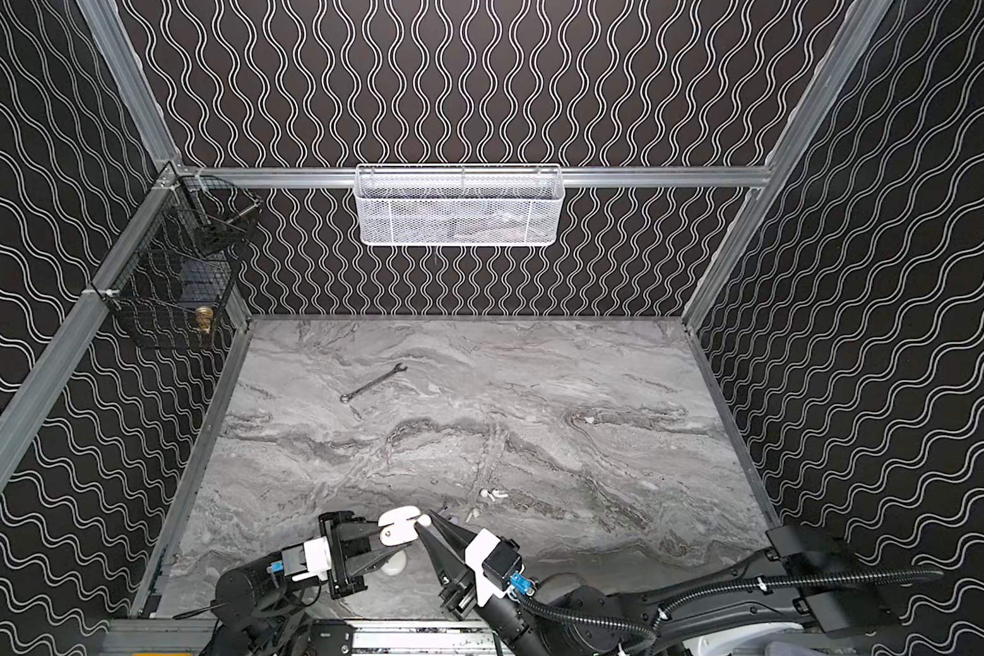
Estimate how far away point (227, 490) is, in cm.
93.5
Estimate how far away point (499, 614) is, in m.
0.49
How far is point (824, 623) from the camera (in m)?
0.41
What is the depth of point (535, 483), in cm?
94.7
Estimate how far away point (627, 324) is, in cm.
123.1
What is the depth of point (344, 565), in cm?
56.4
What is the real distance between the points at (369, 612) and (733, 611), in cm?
56.4
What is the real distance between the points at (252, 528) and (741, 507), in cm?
93.8
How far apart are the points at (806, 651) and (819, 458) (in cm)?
31.1
